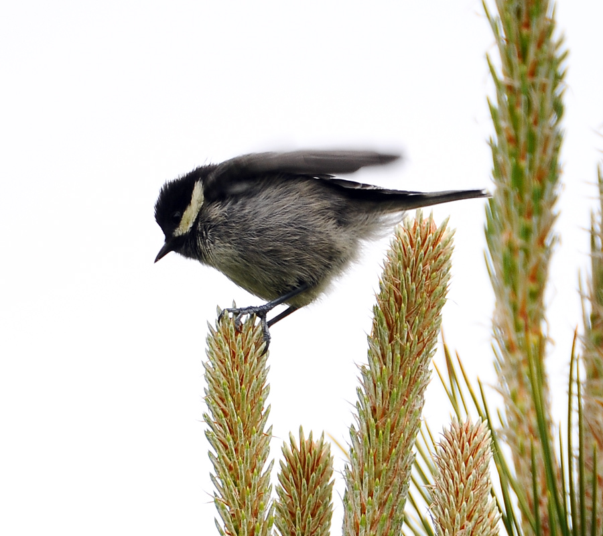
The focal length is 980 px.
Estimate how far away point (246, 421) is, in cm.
20.0
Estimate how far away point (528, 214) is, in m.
0.183
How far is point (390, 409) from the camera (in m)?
0.200
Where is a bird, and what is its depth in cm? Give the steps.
Pixel: (283, 222)
Edges: (165, 236), (487, 195)
Size in pixels = sqrt((487 - 165)**2 + (236 - 195)**2) = 325 px
Physical size ~ 10.3 cm
Distance from the camera = focal length * physical size / size in pixels = 980 * 10.3 / 325 = 31.1 cm
